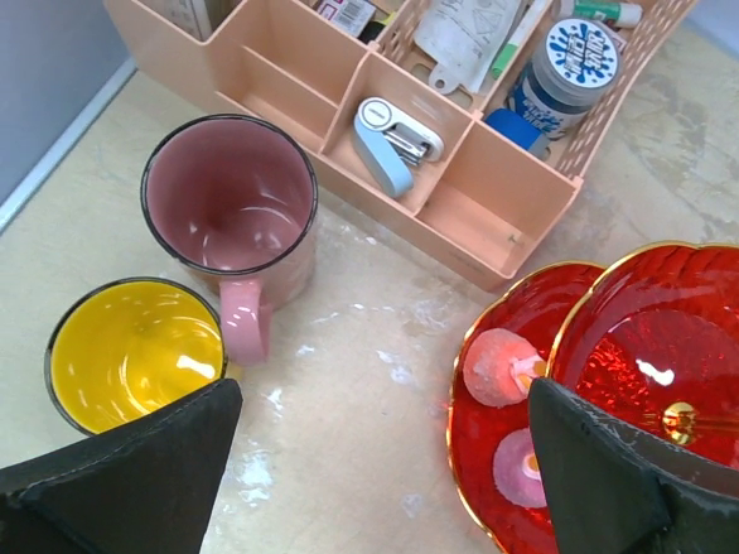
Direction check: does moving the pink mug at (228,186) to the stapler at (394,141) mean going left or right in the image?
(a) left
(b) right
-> (b)
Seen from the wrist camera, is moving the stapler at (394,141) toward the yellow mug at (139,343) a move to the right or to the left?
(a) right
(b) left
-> (b)
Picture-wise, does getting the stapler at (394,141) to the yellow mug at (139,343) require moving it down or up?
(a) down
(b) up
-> (a)
